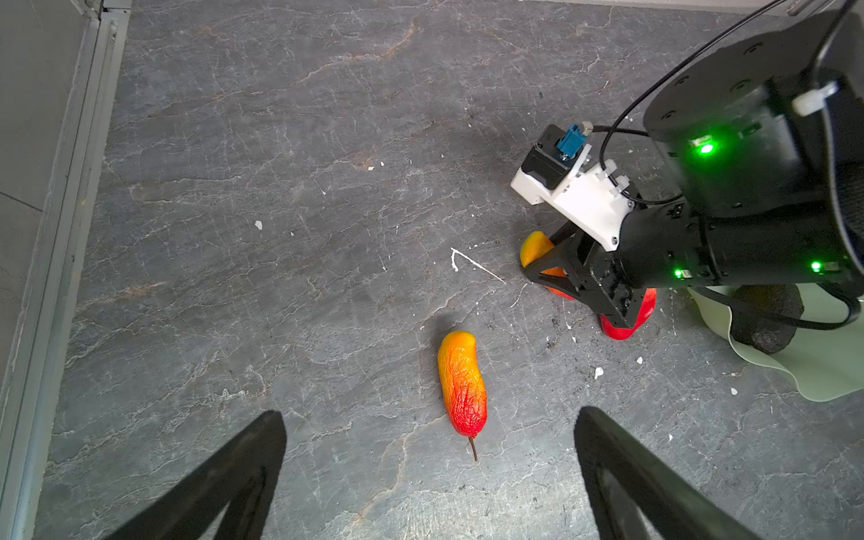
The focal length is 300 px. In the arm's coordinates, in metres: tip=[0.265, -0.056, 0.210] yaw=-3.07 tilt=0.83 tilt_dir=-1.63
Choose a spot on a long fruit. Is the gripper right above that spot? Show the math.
Long fruit: at (463, 385)
Spot straight below the gripper: (401, 398)
Error right in the image ≈ 0.050 m
Error up in the image ≈ 0.010 m
Image right, in the arm's axes = (cos(yaw), sin(yaw)) = (cos(-3.07), sin(-3.07)) = (-0.997, -0.072)
Image up, in the arm's axes = (-sin(yaw), cos(yaw)) = (0.072, -0.997)
Move = error right × image right + error up × image up = 0.050 × (-0.997, -0.072) + 0.010 × (0.072, -0.997) = (-0.049, -0.014) m
Target = tip + move = (0.265, -0.056) + (-0.049, -0.014) = (0.216, -0.070) m
Distance to move = √((-0.049)² + (-0.014)²) = 0.051 m
Lined up (within 0.02 m)? 0.051 ≥ 0.02, so no
